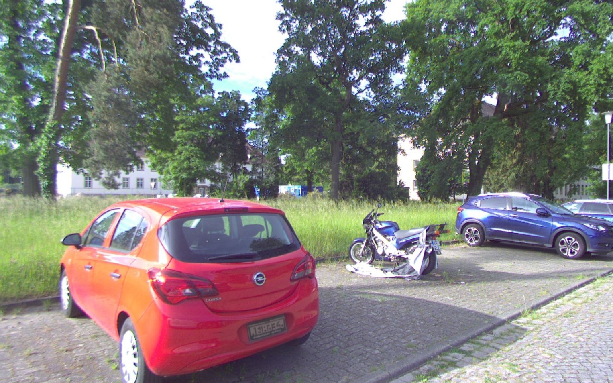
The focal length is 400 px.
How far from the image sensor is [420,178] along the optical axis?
5257 cm

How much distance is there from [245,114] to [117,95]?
37.3 meters

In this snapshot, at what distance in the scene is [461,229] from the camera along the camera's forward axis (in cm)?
1186

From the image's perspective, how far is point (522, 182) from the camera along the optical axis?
149 feet

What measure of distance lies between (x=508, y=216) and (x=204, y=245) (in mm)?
9317

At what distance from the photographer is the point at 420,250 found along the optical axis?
708 cm

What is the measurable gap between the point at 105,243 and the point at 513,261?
323 inches

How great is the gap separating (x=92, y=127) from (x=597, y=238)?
20.5 meters

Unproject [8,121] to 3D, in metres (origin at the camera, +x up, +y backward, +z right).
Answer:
(4.23, -26.37, -18.68)

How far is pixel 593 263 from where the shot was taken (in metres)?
8.72

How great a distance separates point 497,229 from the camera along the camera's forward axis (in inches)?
435

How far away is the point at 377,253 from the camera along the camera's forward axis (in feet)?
26.1

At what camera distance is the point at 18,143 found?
24103mm

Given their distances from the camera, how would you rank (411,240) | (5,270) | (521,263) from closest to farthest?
(5,270), (411,240), (521,263)

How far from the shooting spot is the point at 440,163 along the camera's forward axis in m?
39.0

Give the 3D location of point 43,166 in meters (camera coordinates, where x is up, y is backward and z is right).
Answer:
(1.28, -21.79, -13.69)

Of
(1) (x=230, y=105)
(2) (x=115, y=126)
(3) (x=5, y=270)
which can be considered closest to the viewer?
(3) (x=5, y=270)

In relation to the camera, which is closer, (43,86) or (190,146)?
(43,86)

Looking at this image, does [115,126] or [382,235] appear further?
[115,126]

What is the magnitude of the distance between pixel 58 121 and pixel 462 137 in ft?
86.8

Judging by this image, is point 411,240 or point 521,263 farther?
point 521,263

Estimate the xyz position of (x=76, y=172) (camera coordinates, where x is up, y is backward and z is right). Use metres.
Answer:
(1.17, -26.62, -14.70)

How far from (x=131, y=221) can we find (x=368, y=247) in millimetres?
5474
